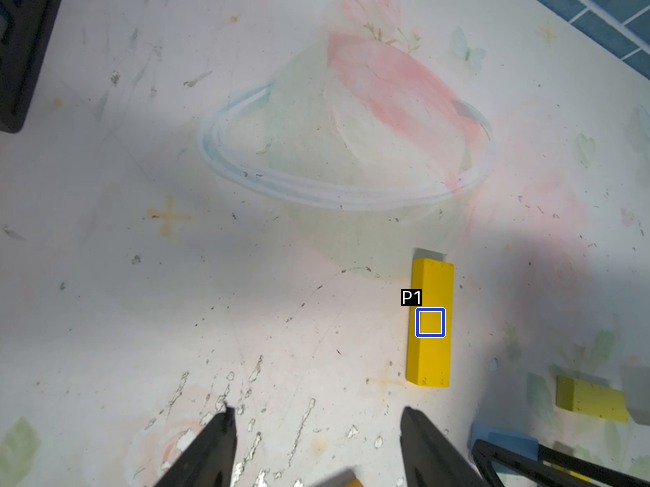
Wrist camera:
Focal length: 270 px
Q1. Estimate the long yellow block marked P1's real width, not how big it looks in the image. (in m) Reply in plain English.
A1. Best guess: 0.033m.

